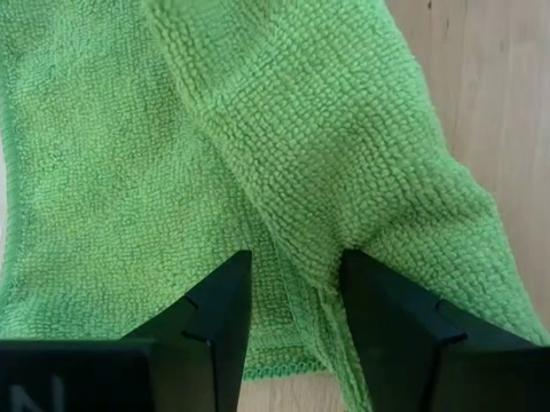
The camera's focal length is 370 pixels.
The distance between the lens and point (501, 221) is 90 millimeters.
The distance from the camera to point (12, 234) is 132 millimeters.
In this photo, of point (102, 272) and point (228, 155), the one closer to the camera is point (228, 155).
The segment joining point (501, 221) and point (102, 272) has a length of 121 millimeters.
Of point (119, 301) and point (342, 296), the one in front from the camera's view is point (342, 296).
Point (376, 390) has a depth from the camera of 82 millimeters.
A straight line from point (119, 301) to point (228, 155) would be 65 millimeters long.
